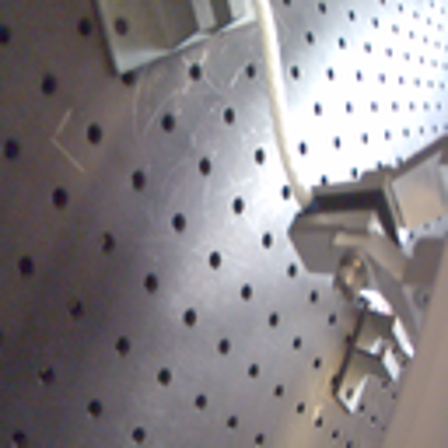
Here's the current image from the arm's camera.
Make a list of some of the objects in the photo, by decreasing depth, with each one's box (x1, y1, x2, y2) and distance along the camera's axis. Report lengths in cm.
1. metal bracket: [336, 308, 413, 413]; 26.1 cm
2. metal bracket: [98, 0, 256, 74]; 14.8 cm

